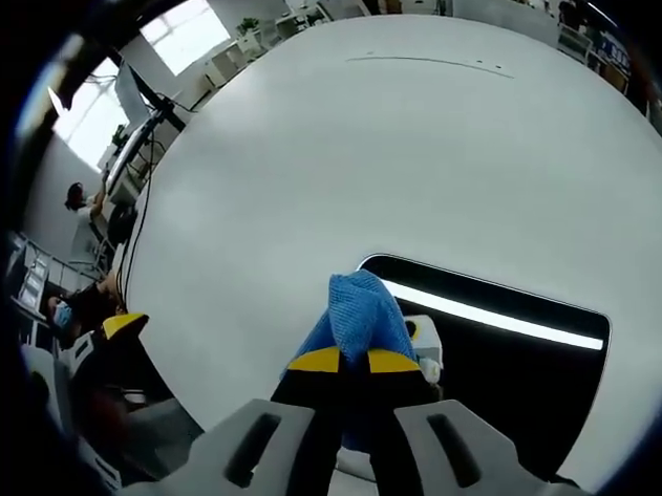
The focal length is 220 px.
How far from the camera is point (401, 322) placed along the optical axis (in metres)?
0.106

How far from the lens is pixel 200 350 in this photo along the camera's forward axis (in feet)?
0.579

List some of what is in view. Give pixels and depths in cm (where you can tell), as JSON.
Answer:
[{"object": "mirror", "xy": [496, 351]}, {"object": "bunched blue cloth", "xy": [358, 309], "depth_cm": 10.3}]

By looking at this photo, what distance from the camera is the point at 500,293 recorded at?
0.368ft

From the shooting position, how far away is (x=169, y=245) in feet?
0.837

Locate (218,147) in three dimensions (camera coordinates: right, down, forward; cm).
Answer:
(-19.1, -16.9, 31.0)

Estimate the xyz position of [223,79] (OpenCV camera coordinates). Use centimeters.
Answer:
(-183.4, -281.9, 256.1)

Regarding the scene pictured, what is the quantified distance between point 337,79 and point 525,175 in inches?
12.51

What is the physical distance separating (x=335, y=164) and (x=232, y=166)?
155 mm

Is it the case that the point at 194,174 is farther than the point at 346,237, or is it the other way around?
the point at 194,174

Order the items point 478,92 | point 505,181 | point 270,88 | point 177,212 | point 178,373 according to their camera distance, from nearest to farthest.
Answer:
point 505,181 → point 178,373 → point 478,92 → point 177,212 → point 270,88

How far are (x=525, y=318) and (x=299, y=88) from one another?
43.5 cm

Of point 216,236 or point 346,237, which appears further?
point 216,236

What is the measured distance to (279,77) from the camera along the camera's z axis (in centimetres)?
37.9

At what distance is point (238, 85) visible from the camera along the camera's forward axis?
0.474 metres

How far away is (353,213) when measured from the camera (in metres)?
0.180

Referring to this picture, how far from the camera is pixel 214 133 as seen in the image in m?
0.347

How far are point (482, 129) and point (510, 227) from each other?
4.85 inches
